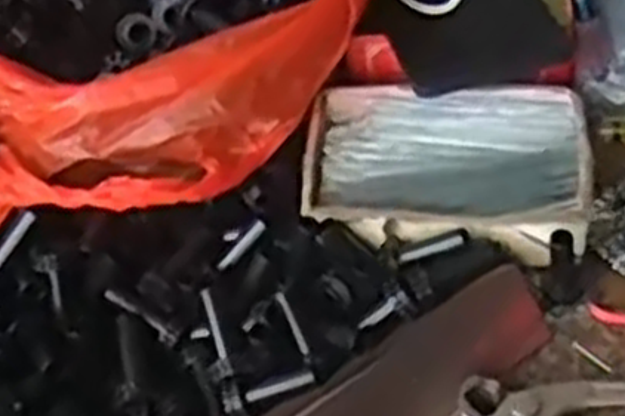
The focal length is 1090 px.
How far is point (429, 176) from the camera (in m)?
0.494
